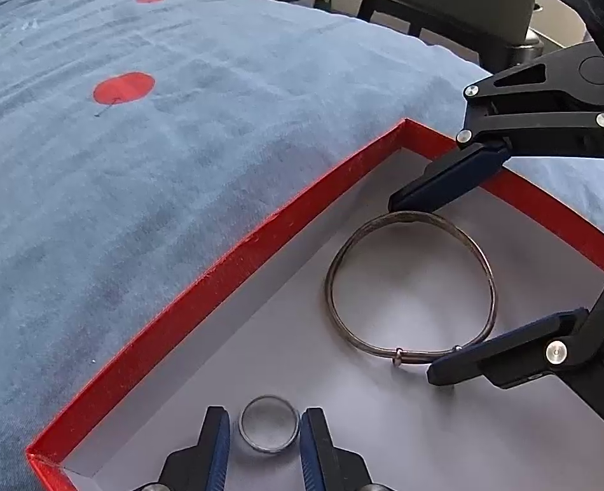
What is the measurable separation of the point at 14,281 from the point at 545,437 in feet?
0.746

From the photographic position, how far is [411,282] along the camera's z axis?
15.7 centimetres

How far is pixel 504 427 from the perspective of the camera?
4.76 inches

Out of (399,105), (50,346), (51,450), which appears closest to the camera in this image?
(51,450)

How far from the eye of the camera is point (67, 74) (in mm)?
265

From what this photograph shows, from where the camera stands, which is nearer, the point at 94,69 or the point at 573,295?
the point at 573,295

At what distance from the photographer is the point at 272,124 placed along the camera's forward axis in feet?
0.690

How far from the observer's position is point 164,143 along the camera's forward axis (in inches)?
7.76

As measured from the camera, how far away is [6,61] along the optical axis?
0.300 m

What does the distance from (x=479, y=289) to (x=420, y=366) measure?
0.050 metres

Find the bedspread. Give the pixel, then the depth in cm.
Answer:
[0, 203], 16.4 cm

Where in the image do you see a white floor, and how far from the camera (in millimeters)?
(320,380), 126 millimeters

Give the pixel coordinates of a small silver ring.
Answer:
[268, 425]

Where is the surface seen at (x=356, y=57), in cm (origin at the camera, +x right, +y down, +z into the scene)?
(4.5, -15.0, 28.5)

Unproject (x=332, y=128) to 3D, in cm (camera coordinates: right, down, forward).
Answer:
(1.7, -6.6, 21.1)

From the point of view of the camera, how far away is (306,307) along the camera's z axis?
14.3 centimetres

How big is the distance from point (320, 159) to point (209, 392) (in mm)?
123

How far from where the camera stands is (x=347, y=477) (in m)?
0.079

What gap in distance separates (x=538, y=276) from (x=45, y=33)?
0.534 meters

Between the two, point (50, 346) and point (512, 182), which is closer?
point (50, 346)

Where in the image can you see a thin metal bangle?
[411, 285]
